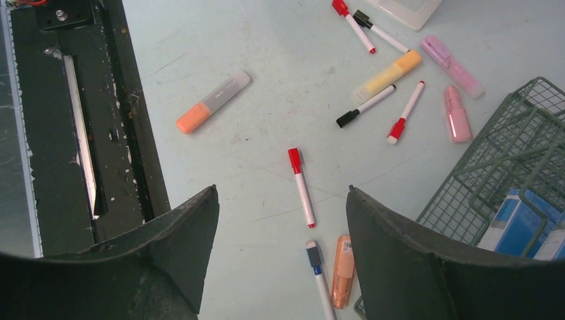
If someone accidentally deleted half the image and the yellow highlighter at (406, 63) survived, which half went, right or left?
left
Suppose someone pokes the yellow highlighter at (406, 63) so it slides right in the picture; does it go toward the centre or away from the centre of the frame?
away from the centre
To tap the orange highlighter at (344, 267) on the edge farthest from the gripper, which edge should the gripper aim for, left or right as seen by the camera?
right
